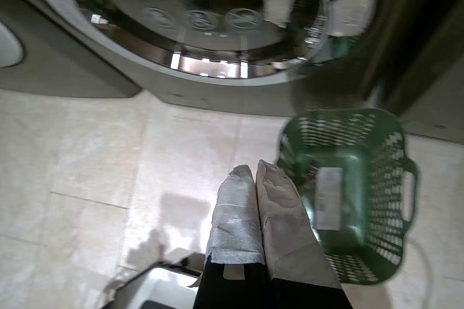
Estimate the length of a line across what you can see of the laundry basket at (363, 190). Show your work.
Real span ~ 37.8 cm
Opposite edges: (321, 110), (401, 263)
Span in pixels = sqrt((401 - 321)**2 + (263 - 110)**2) = 173 px
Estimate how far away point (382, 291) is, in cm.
97.9
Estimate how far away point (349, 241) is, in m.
1.007
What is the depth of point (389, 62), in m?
0.673
